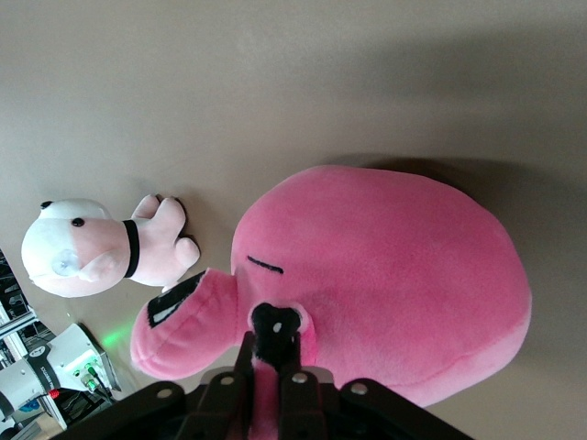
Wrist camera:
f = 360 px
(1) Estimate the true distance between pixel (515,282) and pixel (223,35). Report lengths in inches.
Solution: Looks like 11.7 in.
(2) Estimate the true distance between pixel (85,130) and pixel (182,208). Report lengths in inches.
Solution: Looks like 9.4 in.
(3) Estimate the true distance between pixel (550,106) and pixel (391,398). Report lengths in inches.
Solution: Looks like 7.4 in.
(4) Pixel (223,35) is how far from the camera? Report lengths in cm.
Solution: Around 31.5 cm.
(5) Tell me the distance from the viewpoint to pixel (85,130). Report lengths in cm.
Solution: 54.9 cm from the camera.
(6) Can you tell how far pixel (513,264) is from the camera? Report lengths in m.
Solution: 0.187 m or so.
